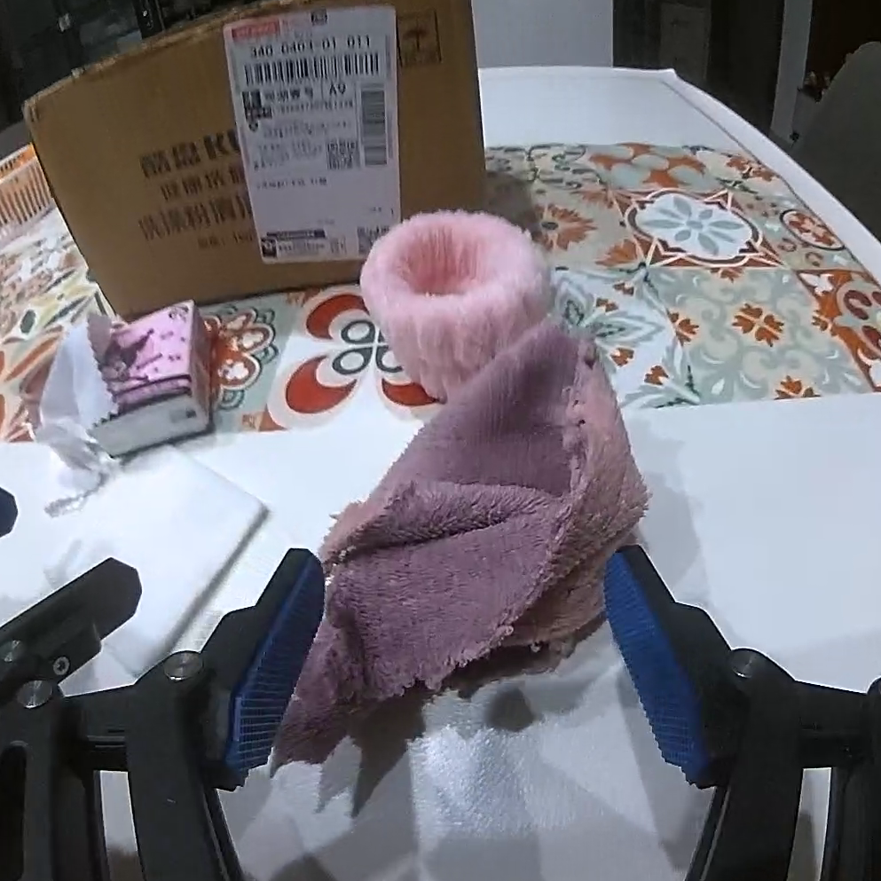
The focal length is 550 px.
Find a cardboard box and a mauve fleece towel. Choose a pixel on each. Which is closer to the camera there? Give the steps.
Cardboard box: at (141, 142), depth ~ 20.2 cm
Mauve fleece towel: at (481, 546), depth ~ 12.7 cm
Comparison: 12.7 < 20.2
Closer: mauve fleece towel
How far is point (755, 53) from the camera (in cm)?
211.6
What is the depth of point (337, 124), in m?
0.21
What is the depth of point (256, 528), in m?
0.18
